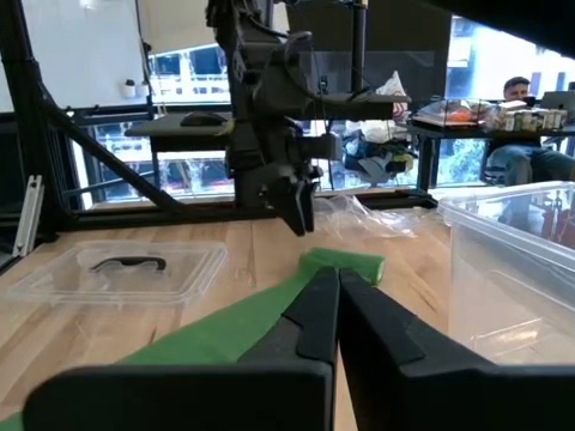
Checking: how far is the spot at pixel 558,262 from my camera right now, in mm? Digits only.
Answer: 228
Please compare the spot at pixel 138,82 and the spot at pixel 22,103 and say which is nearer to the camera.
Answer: spot at pixel 22,103
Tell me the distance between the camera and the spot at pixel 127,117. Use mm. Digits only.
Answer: 3068
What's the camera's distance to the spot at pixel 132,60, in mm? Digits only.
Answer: 3020
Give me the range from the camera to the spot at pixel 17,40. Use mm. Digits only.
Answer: 623
